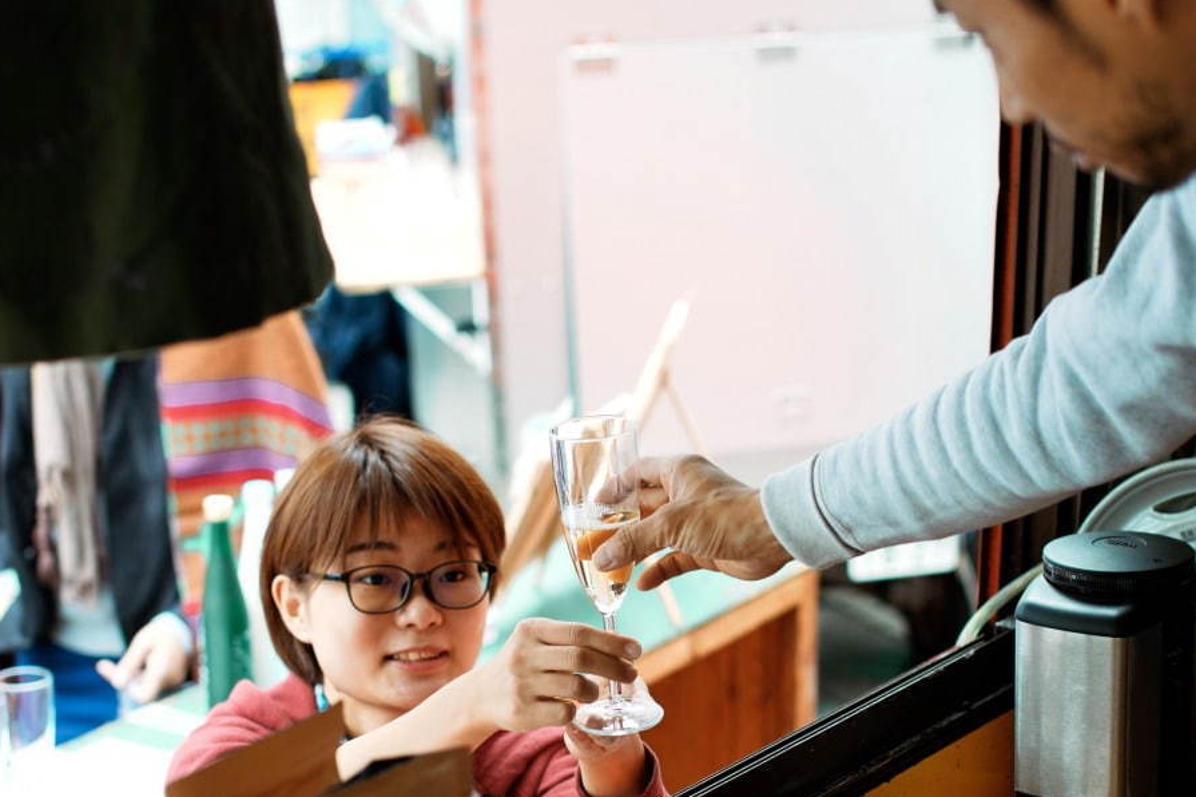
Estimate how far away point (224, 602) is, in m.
2.46
